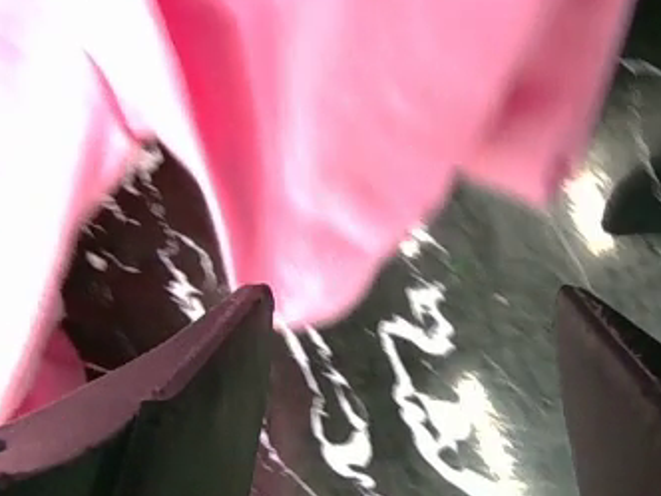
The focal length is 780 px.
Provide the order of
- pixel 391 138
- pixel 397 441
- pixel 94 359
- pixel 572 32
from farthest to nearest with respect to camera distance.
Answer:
pixel 94 359 > pixel 397 441 > pixel 391 138 > pixel 572 32

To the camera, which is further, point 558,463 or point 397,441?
point 397,441

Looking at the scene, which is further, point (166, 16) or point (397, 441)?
point (397, 441)

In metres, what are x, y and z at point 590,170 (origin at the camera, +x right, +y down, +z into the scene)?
(0.051, -0.015, 0.147)

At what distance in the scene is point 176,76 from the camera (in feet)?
0.471

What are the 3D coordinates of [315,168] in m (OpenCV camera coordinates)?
(-0.003, -0.015, 0.147)

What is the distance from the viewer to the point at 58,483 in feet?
0.218

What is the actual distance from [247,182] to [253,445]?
4.9 cm

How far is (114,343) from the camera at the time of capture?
284 millimetres

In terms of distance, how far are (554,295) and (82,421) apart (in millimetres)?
111

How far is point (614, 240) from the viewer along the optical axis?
0.501ft

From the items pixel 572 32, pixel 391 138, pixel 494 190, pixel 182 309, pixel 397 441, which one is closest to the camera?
pixel 572 32

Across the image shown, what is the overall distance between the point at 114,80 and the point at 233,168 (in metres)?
0.031

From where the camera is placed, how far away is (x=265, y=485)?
0.934ft

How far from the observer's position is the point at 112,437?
0.270 feet

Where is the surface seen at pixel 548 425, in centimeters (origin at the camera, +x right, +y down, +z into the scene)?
(5.5, 4.4, 19.3)

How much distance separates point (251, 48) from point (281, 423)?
14.7 centimetres

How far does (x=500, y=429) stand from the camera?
203 millimetres

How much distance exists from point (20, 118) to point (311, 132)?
7.9cm

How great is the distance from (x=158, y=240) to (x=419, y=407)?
9.0 cm

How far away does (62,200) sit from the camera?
0.620 feet

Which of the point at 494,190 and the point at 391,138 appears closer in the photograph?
the point at 391,138

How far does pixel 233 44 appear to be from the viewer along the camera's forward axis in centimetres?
14.2
